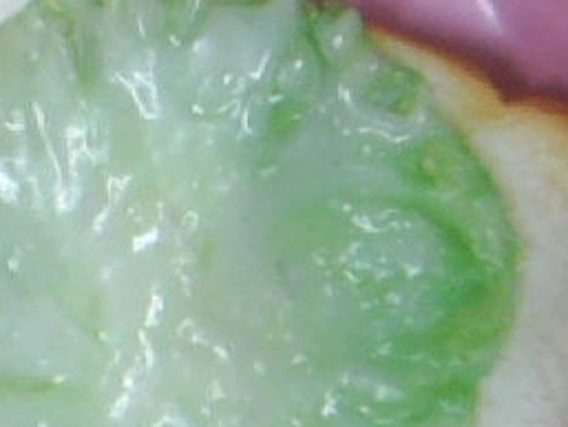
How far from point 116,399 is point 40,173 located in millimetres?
42

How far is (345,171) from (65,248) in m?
0.051

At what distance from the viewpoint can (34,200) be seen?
7.49 inches

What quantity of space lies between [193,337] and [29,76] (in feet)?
0.173

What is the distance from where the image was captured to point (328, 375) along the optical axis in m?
0.189

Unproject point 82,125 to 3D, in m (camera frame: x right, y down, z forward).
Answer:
(-0.034, -0.015, 0.187)

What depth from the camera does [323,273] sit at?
186 mm

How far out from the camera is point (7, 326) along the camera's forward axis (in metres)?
0.195

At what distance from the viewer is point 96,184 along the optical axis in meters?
0.188

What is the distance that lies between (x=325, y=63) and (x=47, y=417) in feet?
0.264

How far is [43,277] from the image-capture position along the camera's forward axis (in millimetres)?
193

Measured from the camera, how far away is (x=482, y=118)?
182 mm

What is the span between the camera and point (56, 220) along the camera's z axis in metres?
0.190

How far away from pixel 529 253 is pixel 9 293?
0.295ft

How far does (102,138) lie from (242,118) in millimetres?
24

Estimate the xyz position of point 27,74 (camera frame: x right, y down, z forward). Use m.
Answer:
(-0.043, -0.024, 0.187)

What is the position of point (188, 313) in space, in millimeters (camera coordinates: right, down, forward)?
(-16, 17, 190)

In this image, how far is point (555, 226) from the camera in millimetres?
183
